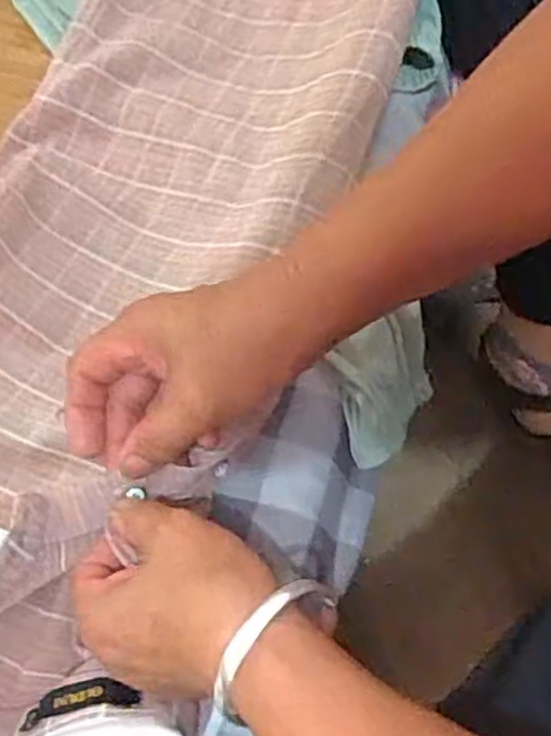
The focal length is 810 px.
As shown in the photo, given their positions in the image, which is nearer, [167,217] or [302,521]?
[302,521]

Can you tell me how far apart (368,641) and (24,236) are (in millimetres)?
499

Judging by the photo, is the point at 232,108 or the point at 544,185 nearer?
the point at 544,185

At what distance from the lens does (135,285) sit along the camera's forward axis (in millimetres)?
494

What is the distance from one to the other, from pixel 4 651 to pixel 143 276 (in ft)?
0.744

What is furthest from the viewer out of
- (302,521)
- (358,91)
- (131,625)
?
(358,91)

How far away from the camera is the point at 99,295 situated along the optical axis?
1.615 feet

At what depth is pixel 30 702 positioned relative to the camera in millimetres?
380

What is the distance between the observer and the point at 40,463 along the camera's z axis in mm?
433

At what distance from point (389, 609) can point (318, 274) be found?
1.685 ft

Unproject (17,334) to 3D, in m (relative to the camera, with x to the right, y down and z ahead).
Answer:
(-0.148, -0.017, 0.467)

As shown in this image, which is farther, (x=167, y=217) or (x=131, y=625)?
(x=167, y=217)

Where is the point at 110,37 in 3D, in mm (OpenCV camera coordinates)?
(-107, -211, 554)

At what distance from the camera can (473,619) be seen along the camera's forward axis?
0.752m

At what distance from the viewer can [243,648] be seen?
288 mm

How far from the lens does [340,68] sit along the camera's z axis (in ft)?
1.650

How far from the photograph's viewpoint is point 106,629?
326 mm

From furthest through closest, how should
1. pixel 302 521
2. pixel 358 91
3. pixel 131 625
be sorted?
1. pixel 358 91
2. pixel 302 521
3. pixel 131 625

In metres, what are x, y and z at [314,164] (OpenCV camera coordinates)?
(0.022, -0.112, 0.472)

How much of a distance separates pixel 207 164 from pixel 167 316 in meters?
0.175

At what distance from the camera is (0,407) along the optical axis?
0.448 meters

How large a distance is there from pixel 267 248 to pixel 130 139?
14.3 centimetres

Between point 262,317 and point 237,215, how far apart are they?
15.9 centimetres
